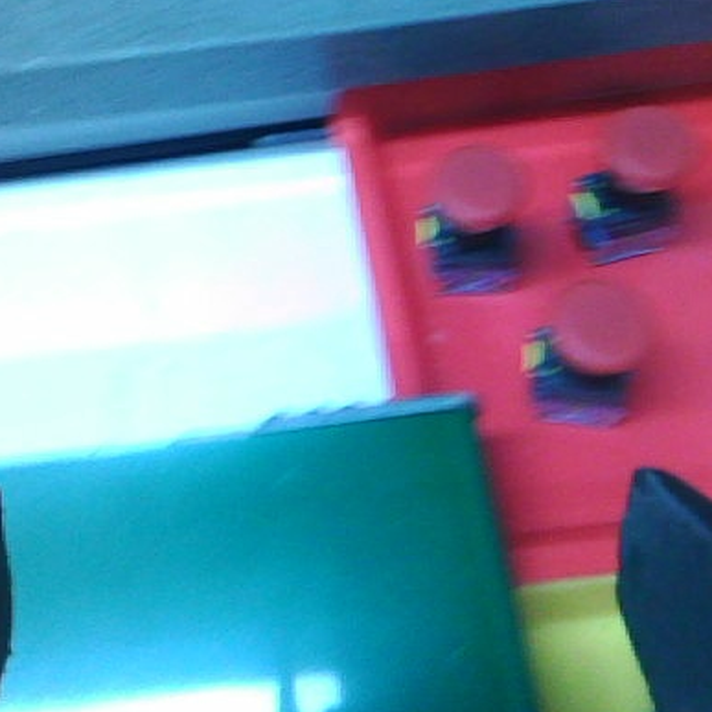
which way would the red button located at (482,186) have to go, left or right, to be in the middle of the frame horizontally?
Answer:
Left
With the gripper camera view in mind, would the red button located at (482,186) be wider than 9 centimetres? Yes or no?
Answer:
No
